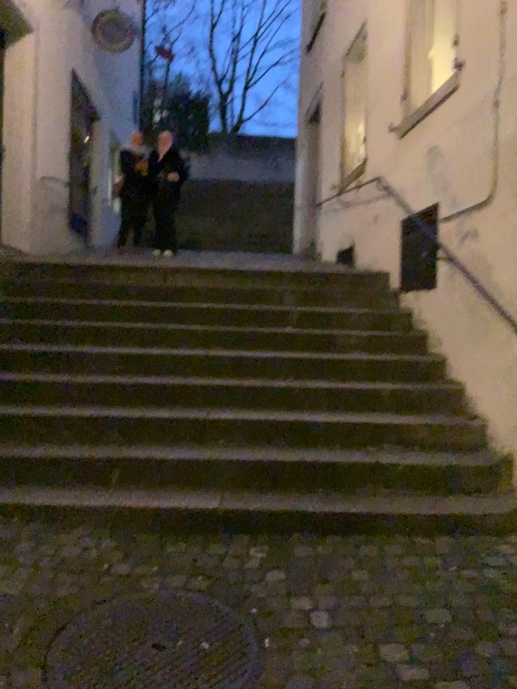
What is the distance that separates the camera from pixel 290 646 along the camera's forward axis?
200cm

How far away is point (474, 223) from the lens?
3.48 metres

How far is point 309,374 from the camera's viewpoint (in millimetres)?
3998

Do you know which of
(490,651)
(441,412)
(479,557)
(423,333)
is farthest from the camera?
(423,333)

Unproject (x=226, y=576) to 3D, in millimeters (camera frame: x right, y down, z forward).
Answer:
(-134, 1026, 2465)

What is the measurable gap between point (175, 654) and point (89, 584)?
0.57m

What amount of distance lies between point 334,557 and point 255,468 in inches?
31.6

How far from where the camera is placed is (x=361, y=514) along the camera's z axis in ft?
9.63

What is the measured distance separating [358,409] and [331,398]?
18 centimetres

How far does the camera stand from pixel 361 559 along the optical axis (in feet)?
8.40

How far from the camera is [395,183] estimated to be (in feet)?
16.3

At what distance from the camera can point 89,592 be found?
229cm

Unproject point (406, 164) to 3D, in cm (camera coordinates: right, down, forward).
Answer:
(123, -142, 472)

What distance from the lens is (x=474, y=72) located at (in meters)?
3.57

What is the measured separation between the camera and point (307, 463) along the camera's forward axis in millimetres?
3250

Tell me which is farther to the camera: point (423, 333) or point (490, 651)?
point (423, 333)

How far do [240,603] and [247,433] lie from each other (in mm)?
1347

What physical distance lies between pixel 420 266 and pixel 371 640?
295 centimetres

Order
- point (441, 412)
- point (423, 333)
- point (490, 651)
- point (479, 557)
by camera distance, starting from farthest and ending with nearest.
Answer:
point (423, 333) → point (441, 412) → point (479, 557) → point (490, 651)

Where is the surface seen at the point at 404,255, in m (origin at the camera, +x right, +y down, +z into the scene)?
(1.20, -0.66, 4.69)

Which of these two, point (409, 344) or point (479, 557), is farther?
point (409, 344)

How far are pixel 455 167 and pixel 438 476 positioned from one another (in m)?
2.00
